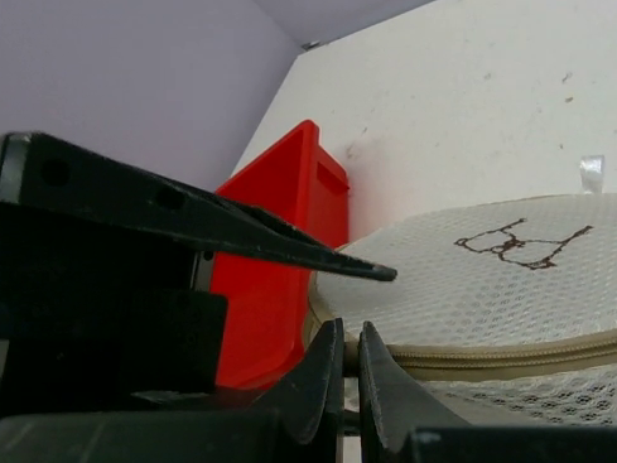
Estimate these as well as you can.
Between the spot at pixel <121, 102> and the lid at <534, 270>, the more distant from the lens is the spot at pixel <121, 102>.
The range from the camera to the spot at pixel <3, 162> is six inches.
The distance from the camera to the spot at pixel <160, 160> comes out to thirty-two inches.
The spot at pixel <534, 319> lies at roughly six inches from the camera.
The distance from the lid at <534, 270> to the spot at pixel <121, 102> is twenty-nine inches.
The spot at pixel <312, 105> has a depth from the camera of thirty inches.
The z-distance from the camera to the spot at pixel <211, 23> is thirty-four inches.
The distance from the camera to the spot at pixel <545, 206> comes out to nine inches.
